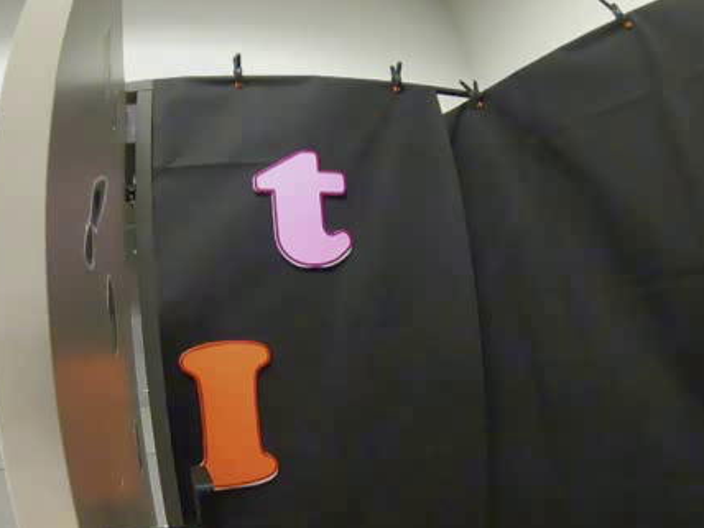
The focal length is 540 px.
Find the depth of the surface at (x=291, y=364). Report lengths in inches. 42.6 in.
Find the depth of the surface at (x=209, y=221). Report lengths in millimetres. 1097 mm.
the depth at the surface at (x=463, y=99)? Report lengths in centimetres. 137.8 cm.
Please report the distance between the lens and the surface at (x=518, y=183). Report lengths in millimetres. 1152 mm.
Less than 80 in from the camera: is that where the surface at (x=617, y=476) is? Yes.
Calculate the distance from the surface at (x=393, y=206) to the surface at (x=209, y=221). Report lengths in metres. 0.405 m.
